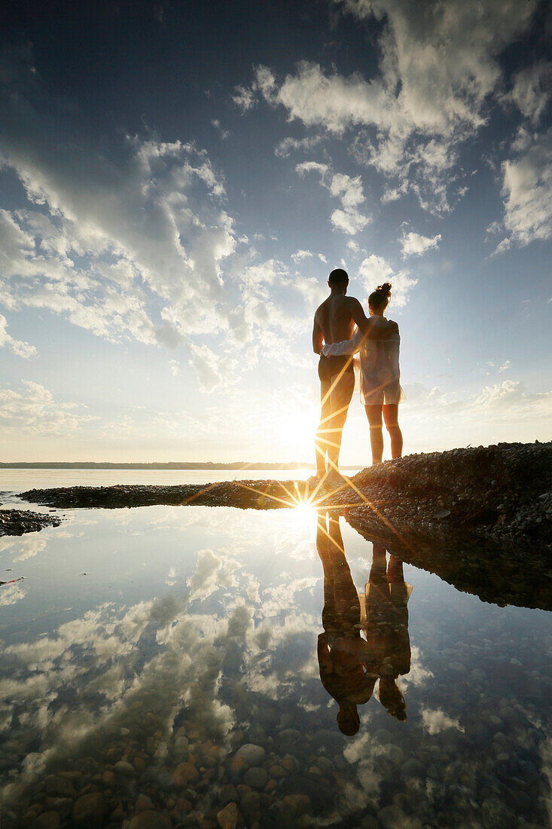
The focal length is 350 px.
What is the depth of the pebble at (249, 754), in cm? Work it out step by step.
Opposite edges: (234, 755), (265, 755)
Real size ~ 3.2 cm
Size in the image = 265 - 234 = 31 px
Depth = focal length * real size / size in the image = 350 * 3.2 / 31 = 36.1 cm
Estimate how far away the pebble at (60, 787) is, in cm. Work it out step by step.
Opposite edges: (44, 788), (74, 788)
Real size ~ 2.7 cm
Size in the image = 74 - 44 = 30 px
Depth = focal length * real size / size in the image = 350 * 2.7 / 30 = 31.5 cm
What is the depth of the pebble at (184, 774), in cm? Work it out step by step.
Opposite edges: (173, 774), (198, 774)
Real size ~ 2.5 cm
Size in the image = 198 - 173 = 25 px
Depth = focal length * real size / size in the image = 350 * 2.5 / 25 = 35.0 cm
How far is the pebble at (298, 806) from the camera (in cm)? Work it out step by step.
Opposite edges: (282, 801), (310, 801)
Real size ~ 2.4 cm
Size in the image = 310 - 282 = 28 px
Depth = focal length * real size / size in the image = 350 * 2.4 / 28 = 30.0 cm
